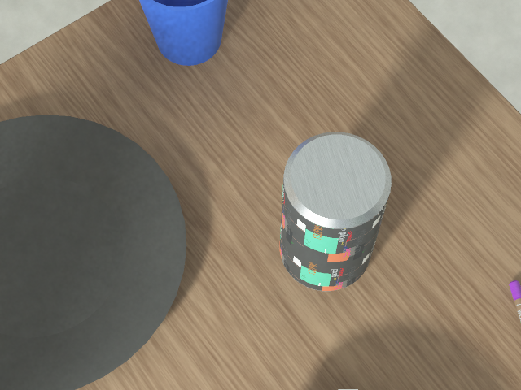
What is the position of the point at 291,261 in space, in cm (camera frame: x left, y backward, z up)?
(-2.1, -66.1, -4.5)

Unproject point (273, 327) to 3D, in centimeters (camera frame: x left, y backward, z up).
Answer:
(-0.9, -67.4, -9.3)

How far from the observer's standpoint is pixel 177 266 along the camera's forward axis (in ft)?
2.21

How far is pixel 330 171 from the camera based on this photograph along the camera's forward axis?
58.9 centimetres

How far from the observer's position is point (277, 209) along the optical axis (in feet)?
2.34

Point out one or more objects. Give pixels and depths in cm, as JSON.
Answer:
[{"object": "can", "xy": [332, 209], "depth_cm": 57.8}]

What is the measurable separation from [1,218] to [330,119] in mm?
257

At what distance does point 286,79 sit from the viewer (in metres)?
0.76

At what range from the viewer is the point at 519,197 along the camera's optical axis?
717 mm

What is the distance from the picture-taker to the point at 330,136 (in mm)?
599

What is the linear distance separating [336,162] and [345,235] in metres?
0.04

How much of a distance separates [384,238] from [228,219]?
0.377ft

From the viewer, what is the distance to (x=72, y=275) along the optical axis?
685 mm

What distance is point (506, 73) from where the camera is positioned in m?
1.61

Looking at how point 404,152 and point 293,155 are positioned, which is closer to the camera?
point 293,155

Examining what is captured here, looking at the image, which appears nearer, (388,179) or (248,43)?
(388,179)

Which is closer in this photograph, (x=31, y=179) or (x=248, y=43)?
(x=31, y=179)

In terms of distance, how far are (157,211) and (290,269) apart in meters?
0.10
